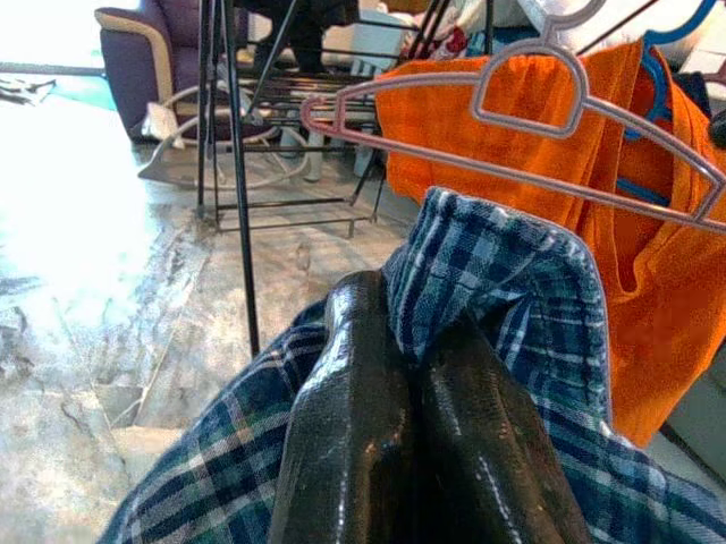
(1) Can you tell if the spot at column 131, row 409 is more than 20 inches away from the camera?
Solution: Yes
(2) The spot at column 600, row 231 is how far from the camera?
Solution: Approximately 17 inches
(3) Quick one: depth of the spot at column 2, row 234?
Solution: Approximately 48 inches
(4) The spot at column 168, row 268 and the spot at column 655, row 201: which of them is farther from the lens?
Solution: The spot at column 168, row 268
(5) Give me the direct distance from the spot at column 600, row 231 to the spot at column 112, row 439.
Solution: Approximately 34 inches
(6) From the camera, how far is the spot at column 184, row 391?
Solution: Approximately 37 inches
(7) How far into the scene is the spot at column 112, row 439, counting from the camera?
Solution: Approximately 33 inches
